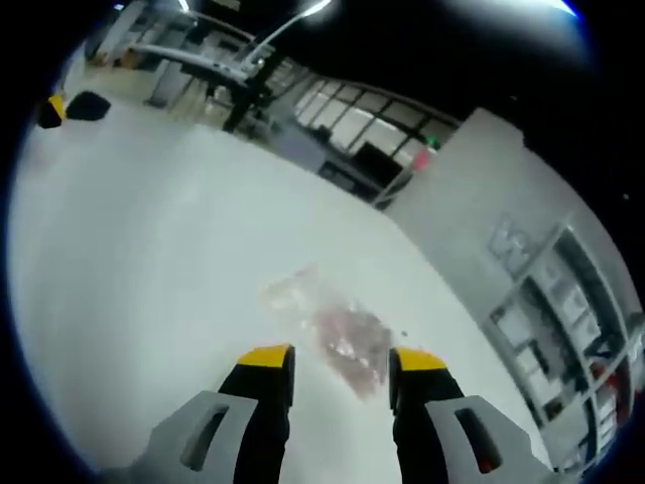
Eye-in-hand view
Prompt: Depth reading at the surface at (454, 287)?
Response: 2.24 meters

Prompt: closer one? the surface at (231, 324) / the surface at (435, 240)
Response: the surface at (231, 324)

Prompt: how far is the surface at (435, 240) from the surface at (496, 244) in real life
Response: 0.78 meters

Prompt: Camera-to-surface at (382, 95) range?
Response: 3.41 meters

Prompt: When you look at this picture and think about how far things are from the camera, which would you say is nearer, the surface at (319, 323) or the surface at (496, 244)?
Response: the surface at (319, 323)

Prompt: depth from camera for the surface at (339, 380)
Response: 0.14 meters

